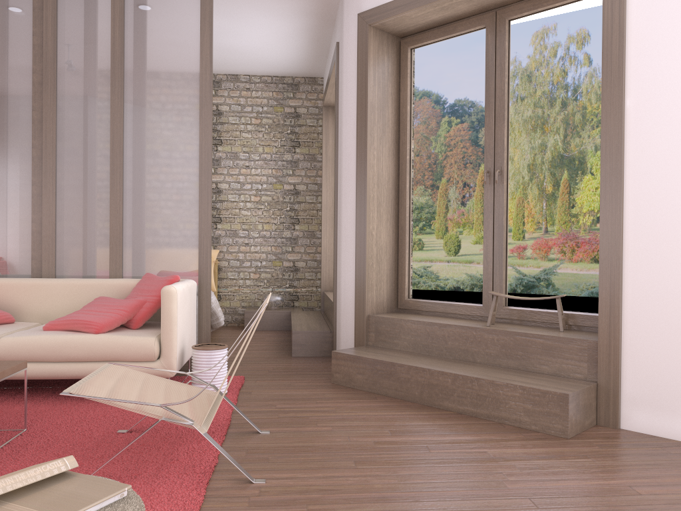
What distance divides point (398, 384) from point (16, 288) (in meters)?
2.92

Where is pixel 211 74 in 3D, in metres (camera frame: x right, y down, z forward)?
(-1.05, -1.46, 4.77)

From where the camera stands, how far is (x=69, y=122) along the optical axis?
15.5 feet

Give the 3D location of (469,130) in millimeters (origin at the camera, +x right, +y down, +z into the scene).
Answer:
(970, -940, 4444)

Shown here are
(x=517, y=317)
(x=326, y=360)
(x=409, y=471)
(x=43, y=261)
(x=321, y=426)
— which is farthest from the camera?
(x=326, y=360)

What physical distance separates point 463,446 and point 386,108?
2.82 meters

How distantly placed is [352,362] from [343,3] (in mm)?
2982

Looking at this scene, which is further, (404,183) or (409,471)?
(404,183)

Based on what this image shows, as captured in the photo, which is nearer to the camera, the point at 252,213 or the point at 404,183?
the point at 404,183

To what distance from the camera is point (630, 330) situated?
329 centimetres

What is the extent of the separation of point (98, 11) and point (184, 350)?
112 inches

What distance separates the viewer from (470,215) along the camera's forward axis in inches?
175

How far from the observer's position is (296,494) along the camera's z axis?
2390 millimetres

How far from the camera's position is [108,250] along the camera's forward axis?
15.7ft

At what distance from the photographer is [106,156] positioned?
4765mm

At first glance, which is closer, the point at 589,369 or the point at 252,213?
the point at 589,369

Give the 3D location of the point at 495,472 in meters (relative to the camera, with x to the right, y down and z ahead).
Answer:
(0.69, 0.97, 2.64)

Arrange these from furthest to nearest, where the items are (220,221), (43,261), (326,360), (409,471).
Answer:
1. (220,221)
2. (326,360)
3. (43,261)
4. (409,471)

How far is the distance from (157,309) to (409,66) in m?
2.76

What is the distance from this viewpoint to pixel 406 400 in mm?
3896

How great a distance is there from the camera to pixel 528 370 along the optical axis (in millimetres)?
3715

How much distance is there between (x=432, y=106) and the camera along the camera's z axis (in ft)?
15.3

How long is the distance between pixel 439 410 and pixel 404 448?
2.52 feet
